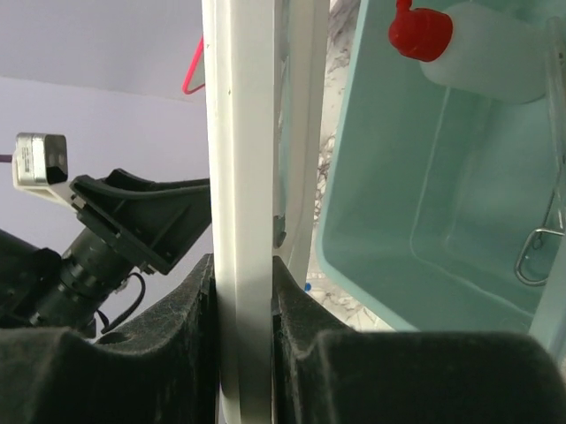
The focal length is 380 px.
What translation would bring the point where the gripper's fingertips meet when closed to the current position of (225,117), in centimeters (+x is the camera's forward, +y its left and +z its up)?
(-6.1, -0.1, 4.1)

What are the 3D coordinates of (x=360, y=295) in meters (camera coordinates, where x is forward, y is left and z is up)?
(0.306, -0.061, -0.066)

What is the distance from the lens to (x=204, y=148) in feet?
3.31

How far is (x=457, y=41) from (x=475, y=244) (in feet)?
0.65

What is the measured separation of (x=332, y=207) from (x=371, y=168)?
0.05 meters

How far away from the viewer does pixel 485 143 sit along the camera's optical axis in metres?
0.38

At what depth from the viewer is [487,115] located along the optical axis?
0.38 m

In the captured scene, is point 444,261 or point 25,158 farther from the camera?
point 444,261

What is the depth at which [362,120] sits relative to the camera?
0.34 meters

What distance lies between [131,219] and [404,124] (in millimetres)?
253

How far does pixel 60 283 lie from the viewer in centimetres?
31.2

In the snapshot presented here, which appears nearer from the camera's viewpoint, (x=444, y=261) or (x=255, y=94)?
(x=255, y=94)

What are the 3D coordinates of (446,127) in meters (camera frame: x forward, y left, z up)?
(0.379, -0.157, 0.081)

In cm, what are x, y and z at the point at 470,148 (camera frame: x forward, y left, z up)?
(39.6, -18.8, 6.3)

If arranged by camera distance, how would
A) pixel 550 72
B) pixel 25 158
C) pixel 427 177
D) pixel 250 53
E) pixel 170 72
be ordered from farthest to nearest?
pixel 170 72, pixel 427 177, pixel 550 72, pixel 25 158, pixel 250 53

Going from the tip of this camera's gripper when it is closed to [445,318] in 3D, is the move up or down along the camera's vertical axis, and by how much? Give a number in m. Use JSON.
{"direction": "down", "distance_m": 0.060}

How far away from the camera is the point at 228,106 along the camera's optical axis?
8.6 cm

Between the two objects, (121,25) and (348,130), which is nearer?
(348,130)

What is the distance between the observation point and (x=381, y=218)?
1.233 feet

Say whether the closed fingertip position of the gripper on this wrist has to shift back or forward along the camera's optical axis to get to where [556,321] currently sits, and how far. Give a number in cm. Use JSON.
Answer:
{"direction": "forward", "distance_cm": 3.1}

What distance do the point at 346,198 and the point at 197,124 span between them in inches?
29.88

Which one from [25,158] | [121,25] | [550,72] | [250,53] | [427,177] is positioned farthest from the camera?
[121,25]

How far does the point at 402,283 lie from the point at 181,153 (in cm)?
77.1

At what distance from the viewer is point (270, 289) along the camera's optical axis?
0.319 feet

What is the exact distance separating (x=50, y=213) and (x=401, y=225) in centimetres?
74.2

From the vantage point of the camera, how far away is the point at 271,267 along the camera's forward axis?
0.10 m

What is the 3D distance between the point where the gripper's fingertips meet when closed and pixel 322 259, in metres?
0.21
